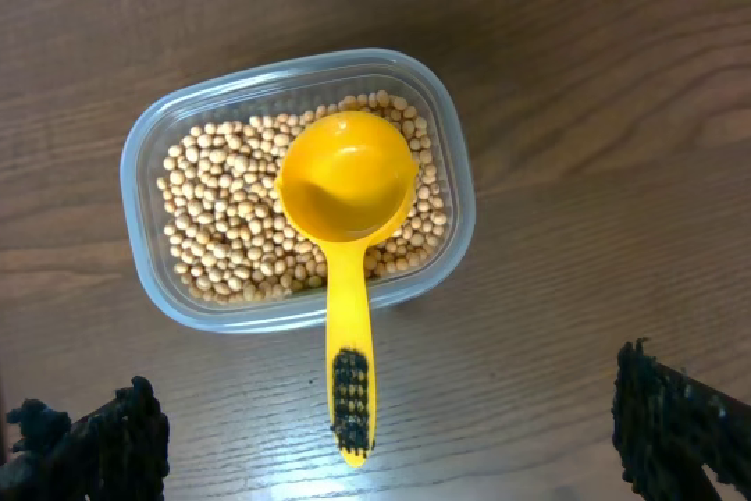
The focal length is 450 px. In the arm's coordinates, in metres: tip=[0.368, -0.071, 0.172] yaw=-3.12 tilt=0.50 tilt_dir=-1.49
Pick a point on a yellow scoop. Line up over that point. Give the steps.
Yellow scoop: at (344, 183)
Where the gripper would land: (383, 325)
Error right in the picture: about -0.019 m
Error up in the picture: about 0.075 m
Picture right, in the arm's axes = (cos(yaw), sin(yaw)) = (cos(-3.12), sin(-3.12)) = (-1.000, -0.022)
Picture up, in the arm's axes = (-sin(yaw), cos(yaw)) = (0.022, -1.000)
Move = error right * picture right + error up * picture up = -0.019 * (-1.000, -0.022) + 0.075 * (0.022, -1.000) = (0.021, -0.075) m
New position = tip + move = (0.368, -0.071) + (0.021, -0.075) = (0.389, -0.146) m
Distance to move = sqrt(0.021^2 + (-0.075)^2) = 0.078 m
Lined up before moving (within 0.02 m)? 0.078 >= 0.02, so no
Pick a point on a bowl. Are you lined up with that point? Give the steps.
Bowl: at (283, 88)
Where the gripper would land: (383, 325)
Error right in the picture: about -0.048 m
Error up in the picture: about 0.120 m
Picture right, in the arm's axes = (cos(yaw), sin(yaw)) = (cos(-3.12), sin(-3.12)) = (-1.000, -0.022)
Picture up, in the arm's axes = (-sin(yaw), cos(yaw)) = (0.022, -1.000)
Move = error right * picture right + error up * picture up = -0.048 * (-1.000, -0.022) + 0.120 * (0.022, -1.000) = (0.051, -0.119) m
New position = tip + move = (0.368, -0.071) + (0.051, -0.119) = (0.419, -0.190) m
Distance to move = sqrt(0.051^2 + (-0.119)^2) = 0.129 m
Lined up (within 0.02 m)? 0.129 >= 0.02, so no
